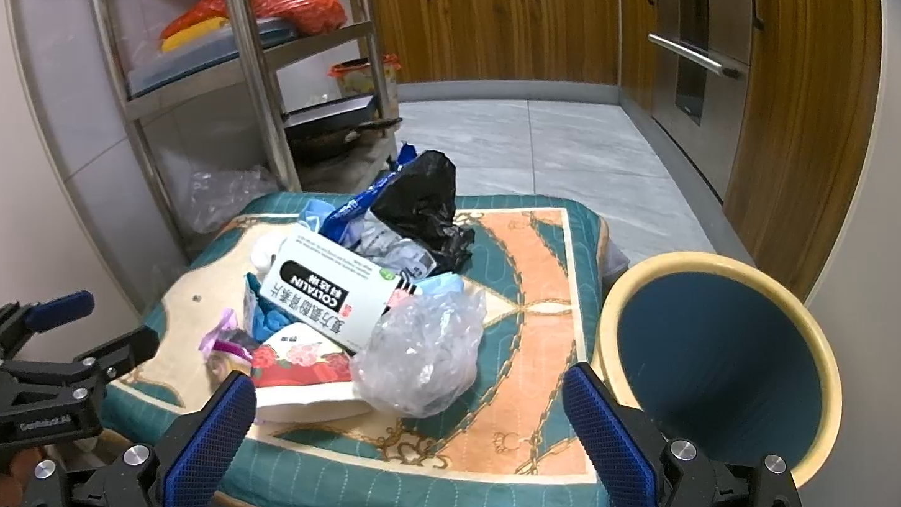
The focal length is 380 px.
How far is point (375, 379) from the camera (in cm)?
24.4
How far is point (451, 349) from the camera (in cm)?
24.6
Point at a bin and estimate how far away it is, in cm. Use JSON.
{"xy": [705, 343], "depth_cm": 32.9}
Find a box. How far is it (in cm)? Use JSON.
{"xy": [328, 287], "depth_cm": 30.7}
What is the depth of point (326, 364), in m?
0.285
